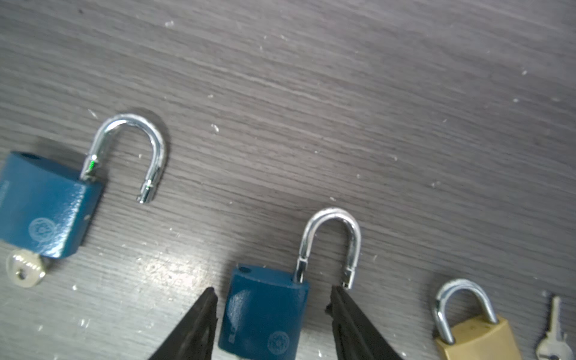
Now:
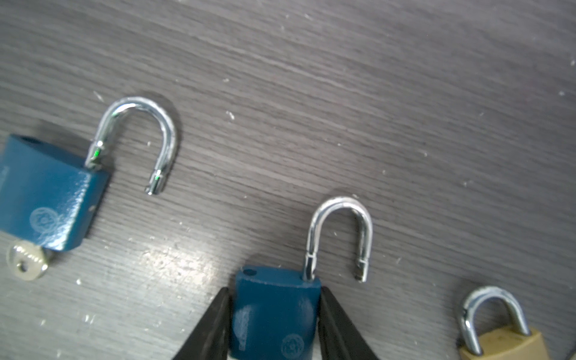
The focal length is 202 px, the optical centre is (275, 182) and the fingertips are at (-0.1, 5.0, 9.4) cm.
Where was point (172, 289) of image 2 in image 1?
[163, 292]
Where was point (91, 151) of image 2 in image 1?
[86, 165]
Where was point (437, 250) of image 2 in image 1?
[410, 246]
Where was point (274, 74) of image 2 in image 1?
[254, 90]
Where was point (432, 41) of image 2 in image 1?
[397, 56]
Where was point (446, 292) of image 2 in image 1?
[420, 286]
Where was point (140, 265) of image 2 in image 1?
[133, 270]
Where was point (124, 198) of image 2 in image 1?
[117, 207]
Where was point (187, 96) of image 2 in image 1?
[175, 111]
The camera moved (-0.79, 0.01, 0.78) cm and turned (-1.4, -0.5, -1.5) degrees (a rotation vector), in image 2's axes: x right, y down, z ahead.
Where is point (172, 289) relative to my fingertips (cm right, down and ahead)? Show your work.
In image 1: (163, 292)
Lens distortion: small
With the camera's turn undone = (163, 292) rotated by (1.4, 0.5, 1.5) degrees = (164, 282)
Parallax in x = 164 - 172 = -8 px, too small to triangulate
Depth ≈ 9.8 cm
Right of the camera ≈ -5.0 cm
Down from the camera ≈ 4.9 cm
Offset = (right, down, depth) - fingertips = (-5.0, 4.9, 9.8) - (-0.1, 5.0, 9.4) = (-4.9, -0.1, 0.4) cm
Would closing now pinch that exact spot? maybe
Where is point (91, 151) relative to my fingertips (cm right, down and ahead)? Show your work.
In image 1: (86, 165)
Lens distortion: small
With the camera's turn undone = (86, 165) rotated by (1.4, 0.5, 1.5) degrees = (89, 155)
Parallax in y = 155 - 151 = 4 px, too small to triangulate
Depth ≈ 8.7 cm
Right of the camera ≈ -7.8 cm
Down from the camera ≈ -1.2 cm
Offset = (right, down, depth) - fingertips = (-7.8, -1.2, 8.7) - (-0.1, 5.0, 9.4) = (-7.7, -6.2, -0.7) cm
Would closing now pinch that exact spot? no
